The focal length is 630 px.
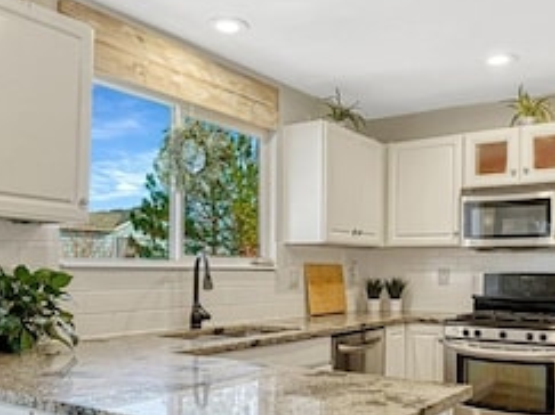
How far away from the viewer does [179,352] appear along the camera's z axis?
2.46 m

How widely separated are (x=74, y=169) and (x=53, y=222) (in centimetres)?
22

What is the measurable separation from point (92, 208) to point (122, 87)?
25.0 inches

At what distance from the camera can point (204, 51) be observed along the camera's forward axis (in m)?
3.62

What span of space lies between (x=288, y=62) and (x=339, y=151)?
2.28ft

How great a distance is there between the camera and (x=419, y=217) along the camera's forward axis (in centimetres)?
445

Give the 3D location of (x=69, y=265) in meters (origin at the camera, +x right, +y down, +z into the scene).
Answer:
(-0.93, 0.28, 2.92)

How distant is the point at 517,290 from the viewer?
418cm

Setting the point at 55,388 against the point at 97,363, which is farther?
the point at 97,363

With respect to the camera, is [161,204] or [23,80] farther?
[161,204]

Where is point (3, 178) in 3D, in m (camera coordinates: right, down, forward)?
(-0.93, -0.09, 2.27)

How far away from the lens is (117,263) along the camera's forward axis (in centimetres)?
313

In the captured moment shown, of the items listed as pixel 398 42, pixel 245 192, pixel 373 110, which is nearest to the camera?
pixel 398 42

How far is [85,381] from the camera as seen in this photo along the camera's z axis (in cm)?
175

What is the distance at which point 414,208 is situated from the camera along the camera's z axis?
4480 millimetres

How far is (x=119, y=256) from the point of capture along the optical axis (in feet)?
10.6

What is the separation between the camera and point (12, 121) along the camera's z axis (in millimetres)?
2303

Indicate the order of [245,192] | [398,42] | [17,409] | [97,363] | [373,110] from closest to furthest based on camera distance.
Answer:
1. [17,409]
2. [97,363]
3. [398,42]
4. [245,192]
5. [373,110]

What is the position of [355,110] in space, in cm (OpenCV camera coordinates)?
(60, -71, 479)

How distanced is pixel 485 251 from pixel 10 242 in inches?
124

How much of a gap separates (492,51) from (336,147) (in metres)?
1.13

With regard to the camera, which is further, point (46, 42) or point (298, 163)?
point (298, 163)

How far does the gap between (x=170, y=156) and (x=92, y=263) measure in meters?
0.68
